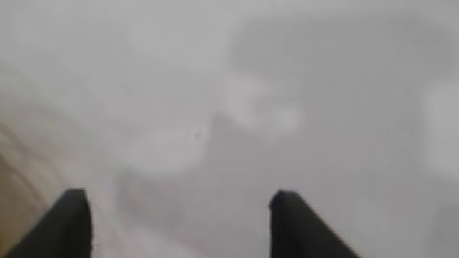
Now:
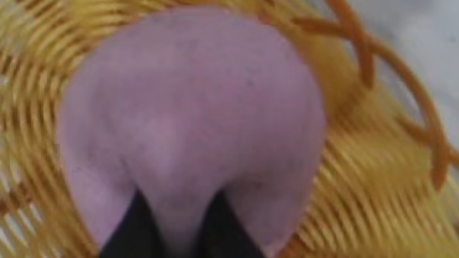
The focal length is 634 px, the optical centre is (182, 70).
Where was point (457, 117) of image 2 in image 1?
[39, 156]
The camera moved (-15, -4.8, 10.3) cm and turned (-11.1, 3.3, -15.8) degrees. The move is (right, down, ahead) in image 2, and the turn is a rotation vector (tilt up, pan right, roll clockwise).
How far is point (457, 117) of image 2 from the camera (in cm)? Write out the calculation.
In image 1: (39, 156)
Lens distortion: small
With the camera's turn undone = (39, 156) rotated by (11.1, -3.3, 15.8) degrees = (-1, -13)
Disparity in x = -1 - 457 = -458 px
Pixels from centre = -1 - 182 = -183 px
Depth = (focal length * move right - pixels from centre * move ahead) / disparity = (634 * (-15) - (-183) * 10.3) / (-458) = (-9510 - (-1884.9)) / (-458) = -7625.1 / (-458) = 16.6 cm
